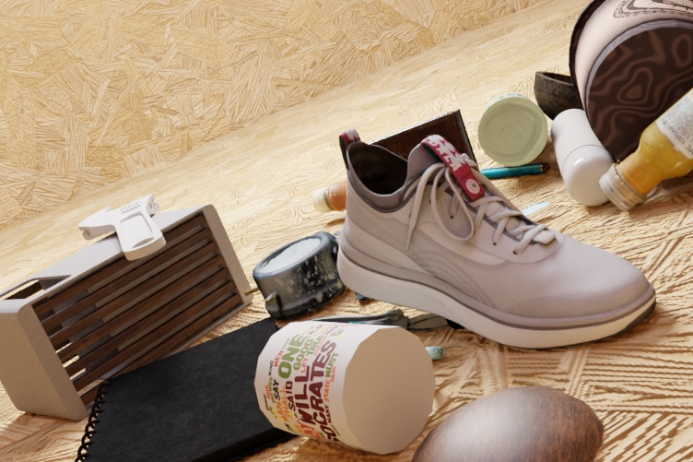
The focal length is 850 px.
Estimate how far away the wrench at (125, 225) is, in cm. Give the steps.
Opposite edges: (79, 228), (157, 204)
True span across the line of sight: about 8.1 cm
Span in pixels = sqrt((157 - 79)^2 + (228 - 204)^2) = 82 px
Depth = focal length * true span / span in pixels = 850 * 8.1 / 82 = 84.0 cm
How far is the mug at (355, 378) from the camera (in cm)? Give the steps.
Opposite edges: (254, 386), (434, 386)
True span across the line of sight: about 11.6 cm
Span in pixels = 434 - 254 = 180 px
Depth = focal length * true span / span in pixels = 850 * 11.6 / 180 = 54.8 cm
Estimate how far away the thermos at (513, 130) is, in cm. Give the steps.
Opposite edges: (513, 93), (513, 166)
True span across the line of sight: about 8.8 cm
Span in pixels = 166 - 93 = 73 px
Depth = focal length * true span / span in pixels = 850 * 8.8 / 73 = 102.5 cm
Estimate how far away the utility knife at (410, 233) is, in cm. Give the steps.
Opposite edges: (336, 234), (544, 207)
True span across the line of sight: about 19.5 cm
Span in pixels = sqrt((544 - 336)^2 + (234 - 207)^2) = 210 px
Depth = focal length * true span / span in pixels = 850 * 19.5 / 210 = 78.9 cm
